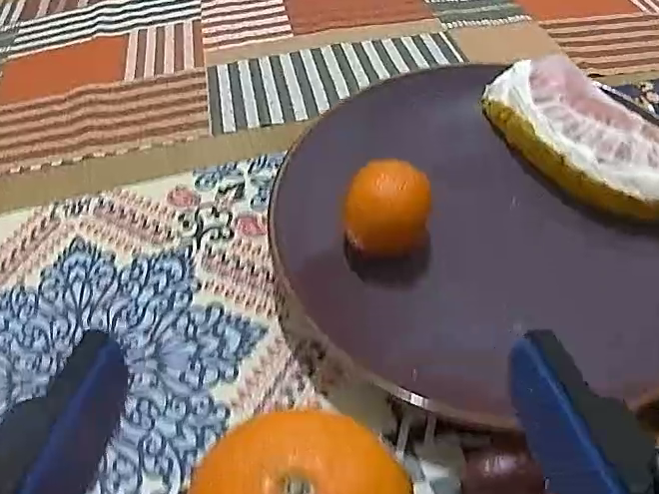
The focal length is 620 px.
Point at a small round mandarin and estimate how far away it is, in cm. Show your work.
Position in the image: (387, 207)
Edge pixels: (386, 159), (386, 260)
Size in pixels = 260 - 159 = 101 px
True size ≈ 3.8 cm
Depth = focal length · true size / size in pixels = 620 · 3.8 / 101 = 23.3 cm
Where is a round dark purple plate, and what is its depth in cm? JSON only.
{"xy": [480, 314], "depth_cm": 21.7}
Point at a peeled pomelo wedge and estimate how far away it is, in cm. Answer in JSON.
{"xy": [605, 155], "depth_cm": 23.8}
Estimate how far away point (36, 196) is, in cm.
55.9
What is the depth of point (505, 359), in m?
0.200
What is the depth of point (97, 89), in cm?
68.1
